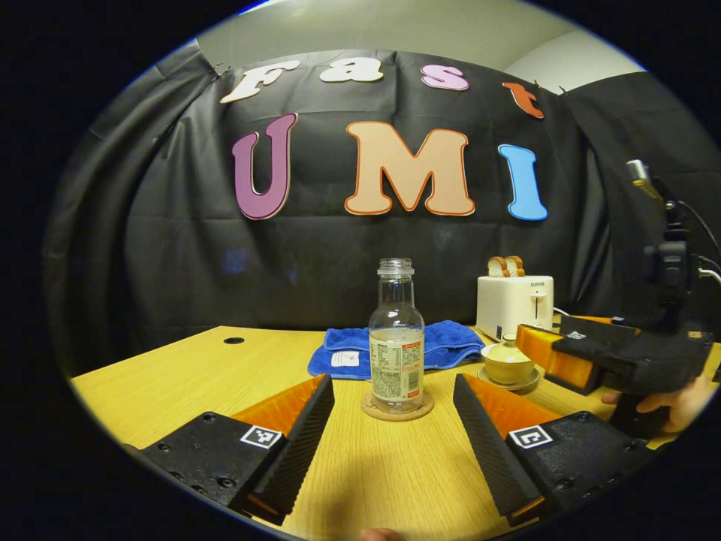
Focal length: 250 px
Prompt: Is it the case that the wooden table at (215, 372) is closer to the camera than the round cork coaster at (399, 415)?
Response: Nope

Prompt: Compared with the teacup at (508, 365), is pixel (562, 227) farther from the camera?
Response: Yep

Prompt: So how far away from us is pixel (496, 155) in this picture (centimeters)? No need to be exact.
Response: 56 centimeters

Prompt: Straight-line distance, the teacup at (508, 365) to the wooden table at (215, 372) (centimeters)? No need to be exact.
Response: 45 centimeters

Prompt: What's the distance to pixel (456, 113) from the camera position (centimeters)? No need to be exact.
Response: 55 centimeters

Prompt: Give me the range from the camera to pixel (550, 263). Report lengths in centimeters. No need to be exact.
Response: 53 centimeters

